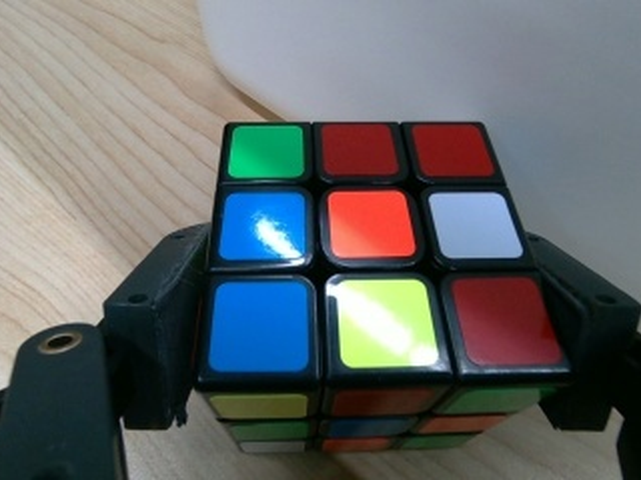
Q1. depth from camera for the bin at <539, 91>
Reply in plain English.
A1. Seen from the camera, the bin at <539, 91> lies at a depth of 8.5 cm.

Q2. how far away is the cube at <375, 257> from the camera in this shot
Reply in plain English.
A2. The camera is separated from the cube at <375, 257> by 8.0 cm.

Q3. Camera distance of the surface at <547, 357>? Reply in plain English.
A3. From the viewpoint of this photo, the surface at <547, 357> is 7.1 cm away.

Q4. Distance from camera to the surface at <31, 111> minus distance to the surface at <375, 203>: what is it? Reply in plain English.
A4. Relative to the camera, the surface at <31, 111> is deeper than the surface at <375, 203> by 8.6 cm.

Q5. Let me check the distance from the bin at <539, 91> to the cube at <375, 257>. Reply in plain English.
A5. The Euclidean distance from the bin at <539, 91> to the cube at <375, 257> measures 4.6 cm.

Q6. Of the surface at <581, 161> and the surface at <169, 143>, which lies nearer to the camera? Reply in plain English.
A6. Comparing the surface at <581, 161> with the surface at <169, 143>, the nearer to the camera is the surface at <581, 161>.

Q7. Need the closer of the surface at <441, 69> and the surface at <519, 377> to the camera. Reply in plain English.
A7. The nearer to the camera, of the surface at <441, 69> and the surface at <519, 377>, is the surface at <519, 377>.

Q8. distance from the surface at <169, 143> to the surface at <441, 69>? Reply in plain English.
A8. Taking depth into account, the surface at <169, 143> and the surface at <441, 69> are 11.0 cm apart.

